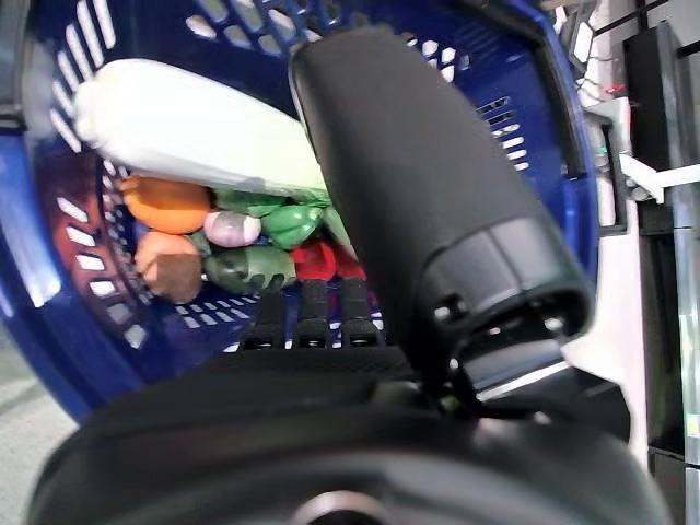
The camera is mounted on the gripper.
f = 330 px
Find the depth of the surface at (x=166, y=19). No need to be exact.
I'd say 19 centimeters.

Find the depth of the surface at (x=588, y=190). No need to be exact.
I'd say 26 centimeters.

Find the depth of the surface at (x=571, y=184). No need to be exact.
I'd say 27 centimeters.

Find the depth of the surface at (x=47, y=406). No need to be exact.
I'd say 33 centimeters.

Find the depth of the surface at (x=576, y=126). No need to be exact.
I'd say 25 centimeters.

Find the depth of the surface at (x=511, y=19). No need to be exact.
I'd say 24 centimeters.

